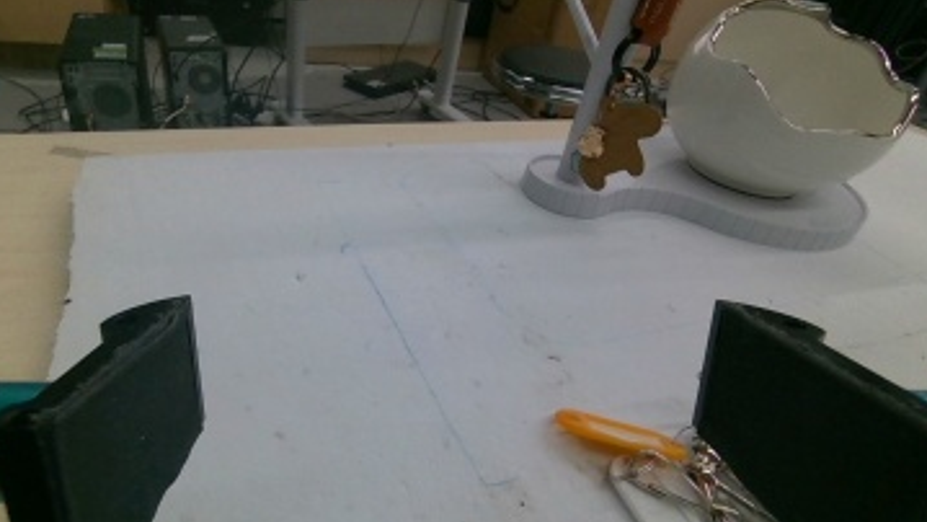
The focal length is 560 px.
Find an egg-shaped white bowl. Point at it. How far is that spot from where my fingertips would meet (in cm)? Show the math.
Where the fingertips would meet: pixel (440, 331), depth ~ 11.4 cm
Egg-shaped white bowl: pixel (794, 146), depth ~ 32.5 cm
Forward = object depth - fingertip depth = 32.5 - 11.4 = 21.1 cm
Right of the fingertips ~ 22.5 cm
Down from the fingertips ~ -9.4 cm
Total distance = sqrt(forward**2 + right**2 + down**2) = sqrt(21.1**2 + 22.5**2 + (-9.4)**2) = 32.2 cm
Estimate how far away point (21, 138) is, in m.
0.378
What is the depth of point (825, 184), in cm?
35.1
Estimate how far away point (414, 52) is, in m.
2.366
